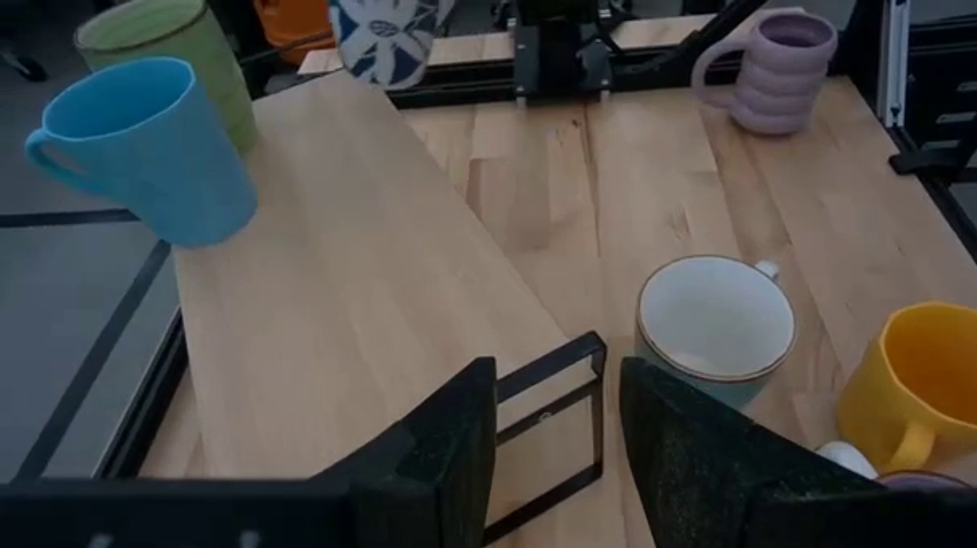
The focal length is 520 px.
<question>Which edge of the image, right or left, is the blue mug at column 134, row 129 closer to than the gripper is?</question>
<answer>left</answer>
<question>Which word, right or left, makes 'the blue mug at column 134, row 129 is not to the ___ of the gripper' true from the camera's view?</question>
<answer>right</answer>
